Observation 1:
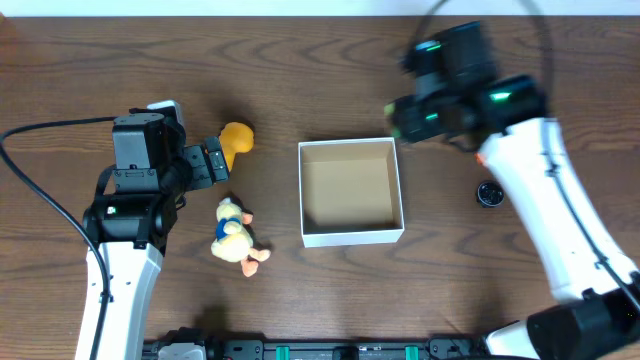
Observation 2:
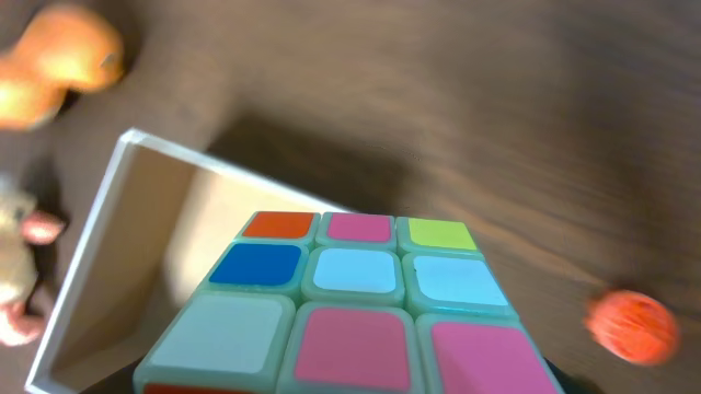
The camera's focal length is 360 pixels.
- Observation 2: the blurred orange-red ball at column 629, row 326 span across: 2.0 inches
